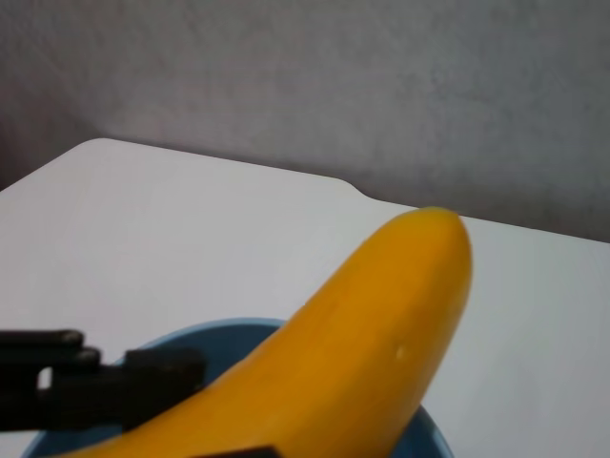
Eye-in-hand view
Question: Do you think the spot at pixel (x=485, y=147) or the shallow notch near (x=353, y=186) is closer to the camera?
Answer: the spot at pixel (x=485, y=147)

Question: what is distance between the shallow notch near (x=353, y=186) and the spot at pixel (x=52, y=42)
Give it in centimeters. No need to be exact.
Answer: ~47 cm

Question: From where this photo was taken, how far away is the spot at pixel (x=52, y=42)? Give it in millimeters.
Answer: ~775 mm

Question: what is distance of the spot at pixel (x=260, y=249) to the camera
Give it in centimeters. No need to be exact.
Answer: ~54 cm

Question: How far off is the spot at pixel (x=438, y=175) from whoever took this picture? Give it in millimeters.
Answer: ~558 mm

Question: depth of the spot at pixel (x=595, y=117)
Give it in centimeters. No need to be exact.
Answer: ~45 cm

